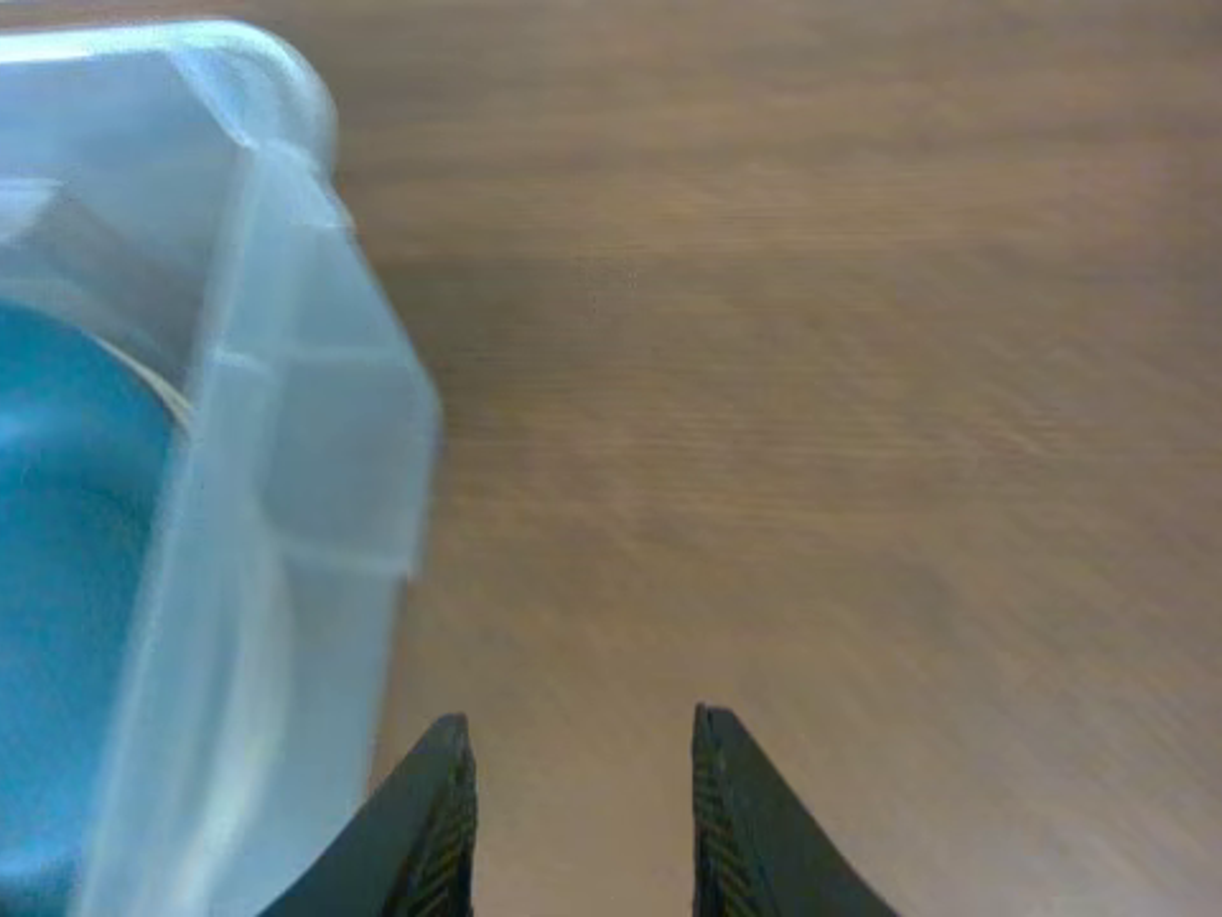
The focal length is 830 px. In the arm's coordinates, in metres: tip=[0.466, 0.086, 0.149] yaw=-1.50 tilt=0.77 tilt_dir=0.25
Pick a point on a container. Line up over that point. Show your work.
Container: pixel (75, 174)
Where the gripper would land: (657, 745)
Error right in the picture: about -0.144 m
Error up in the picture: about 0.145 m
Picture right, in the arm's axes = (cos(yaw), sin(yaw)) = (cos(-1.50), sin(-1.50)) = (0.071, -0.997)
Picture up, in the arm's axes = (-sin(yaw), cos(yaw)) = (0.997, 0.071)
Move = error right * picture right + error up * picture up = -0.144 * (0.071, -0.997) + 0.145 * (0.997, 0.071) = (0.134, 0.154) m
Goal = tip + move = (0.466, 0.086) + (0.134, 0.154) = (0.600, 0.240) m
Distance to move = sqrt(0.134^2 + 0.154^2) = 0.204 m
Already lined up (within 0.02 m)? 0.204 >= 0.02, so no
